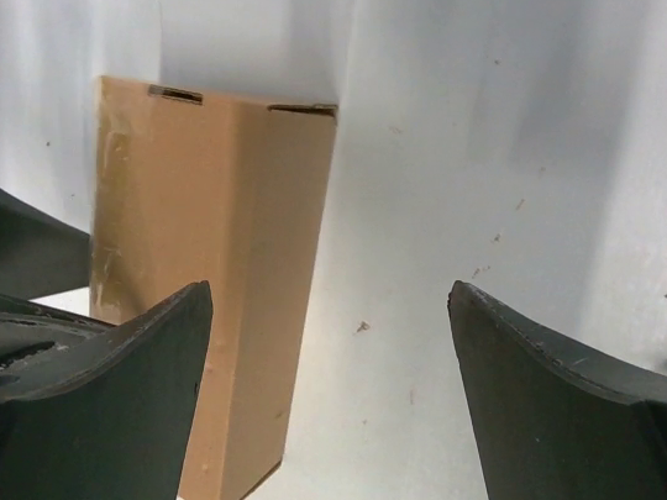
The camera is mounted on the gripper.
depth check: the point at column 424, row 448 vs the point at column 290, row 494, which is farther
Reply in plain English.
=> It would be the point at column 290, row 494.
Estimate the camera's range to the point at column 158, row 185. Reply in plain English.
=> About 0.198 m.
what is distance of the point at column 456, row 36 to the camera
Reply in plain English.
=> Estimated at 0.177 m.
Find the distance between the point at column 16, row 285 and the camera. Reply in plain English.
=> It's 0.248 m away.
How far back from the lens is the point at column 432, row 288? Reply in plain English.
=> Maybe 0.198 m.
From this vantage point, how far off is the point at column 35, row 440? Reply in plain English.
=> Roughly 0.063 m from the viewpoint.
